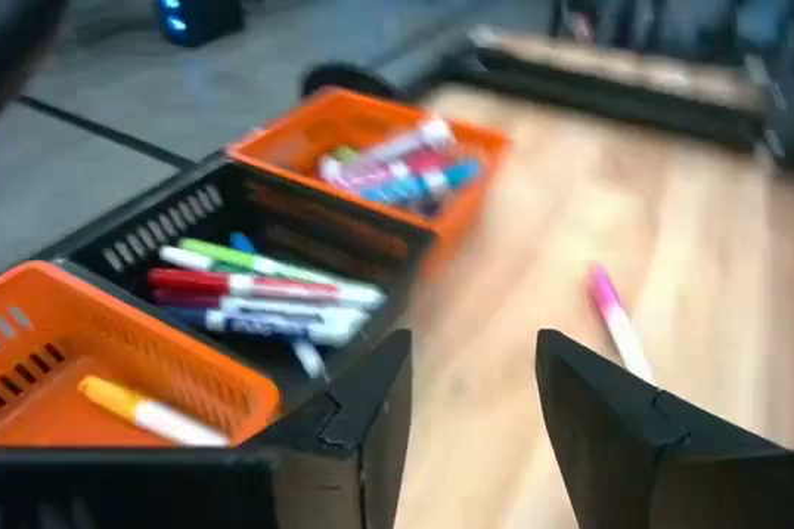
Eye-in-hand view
(1) In this image, should the gripper shift left or right to narrow the gap between itself and the yellow-capped marker @ (157, 418)?
Solution: left
(2) Could you work out how the orange bin @ (49, 331) must move to reach the yellow-capped marker @ (157, 418), in terms of the camera's left/right, up/down and forward/back?
Solution: right by 6.3 cm, down by 3.7 cm, back by 1.6 cm
